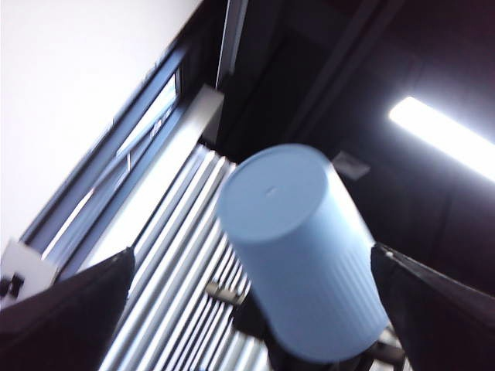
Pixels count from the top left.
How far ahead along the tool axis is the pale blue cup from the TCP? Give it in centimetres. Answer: Approximately 2.3 cm.
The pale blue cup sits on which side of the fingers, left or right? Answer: My answer: right.
